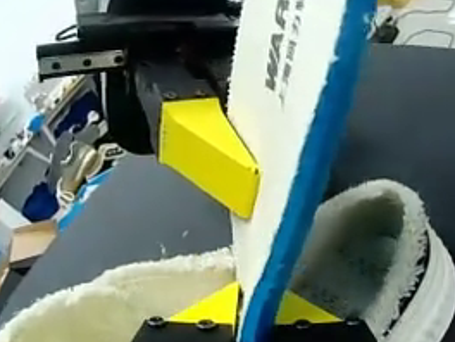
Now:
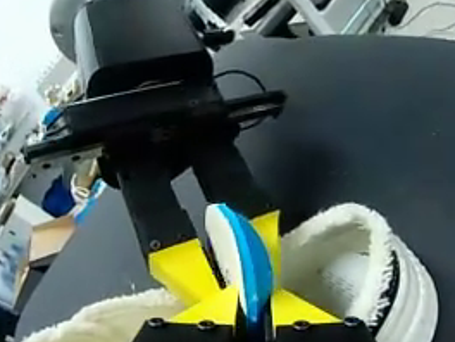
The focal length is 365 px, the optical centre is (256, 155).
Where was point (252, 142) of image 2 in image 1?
hidden
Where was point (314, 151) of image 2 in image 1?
hidden
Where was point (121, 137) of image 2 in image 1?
moved
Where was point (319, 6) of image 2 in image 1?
hidden
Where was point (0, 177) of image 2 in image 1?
out of view
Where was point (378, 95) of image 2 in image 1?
[379, 95]
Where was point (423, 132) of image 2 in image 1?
[422, 125]
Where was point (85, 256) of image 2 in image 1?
[74, 251]
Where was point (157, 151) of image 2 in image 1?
moved
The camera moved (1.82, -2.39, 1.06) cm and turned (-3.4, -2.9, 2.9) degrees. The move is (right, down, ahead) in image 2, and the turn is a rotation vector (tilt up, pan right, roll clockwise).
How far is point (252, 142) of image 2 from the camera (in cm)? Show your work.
Same point in image 1: hidden, so can't triangulate
Depth ~ 32.7 cm
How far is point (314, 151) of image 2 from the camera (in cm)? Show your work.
Same point in image 1: hidden, so can't triangulate
Depth ~ 26.1 cm
